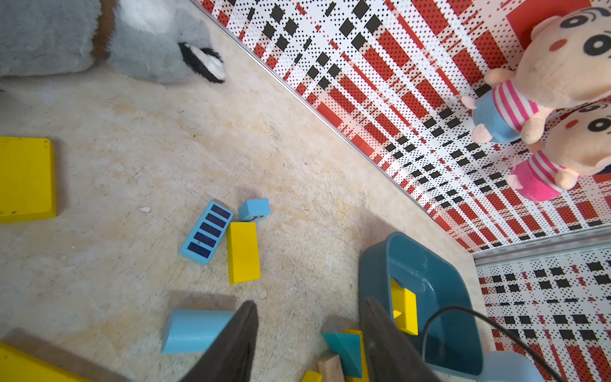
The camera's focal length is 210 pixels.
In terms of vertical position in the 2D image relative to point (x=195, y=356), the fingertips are further up.
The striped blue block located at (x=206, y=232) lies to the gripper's left.
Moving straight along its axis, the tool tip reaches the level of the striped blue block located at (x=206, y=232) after 4.6 inches.
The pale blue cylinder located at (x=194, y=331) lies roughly 5.3 inches from the fingertips.
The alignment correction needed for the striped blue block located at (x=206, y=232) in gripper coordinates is 4.2 inches to the left and 2.0 inches down.
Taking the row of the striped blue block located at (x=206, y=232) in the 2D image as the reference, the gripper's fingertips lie below it.
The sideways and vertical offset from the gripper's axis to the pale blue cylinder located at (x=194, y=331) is 3.6 inches to the left and 3.4 inches down.
